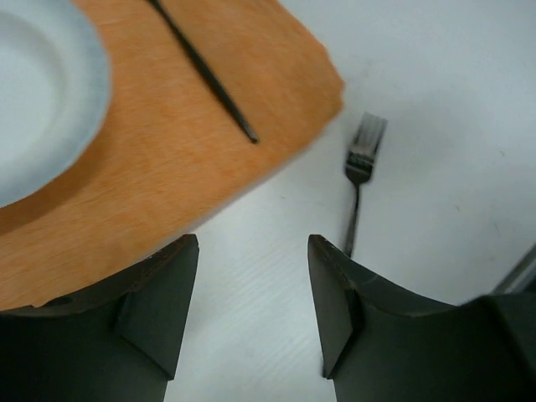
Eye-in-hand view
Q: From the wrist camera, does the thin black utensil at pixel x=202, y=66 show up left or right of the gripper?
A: left
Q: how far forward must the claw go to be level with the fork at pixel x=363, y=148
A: 13.1 cm
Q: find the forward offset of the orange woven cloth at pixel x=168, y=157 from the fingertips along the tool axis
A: 9.6 cm
